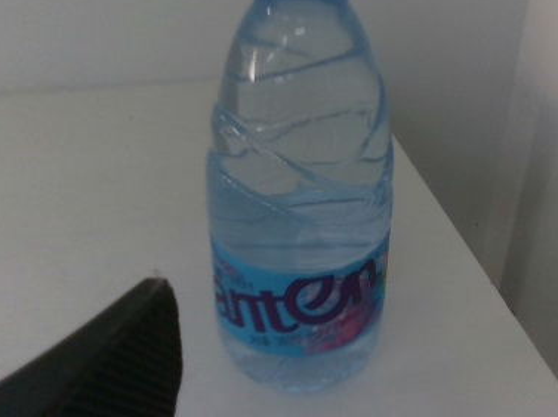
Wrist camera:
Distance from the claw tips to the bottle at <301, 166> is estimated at 4 in.
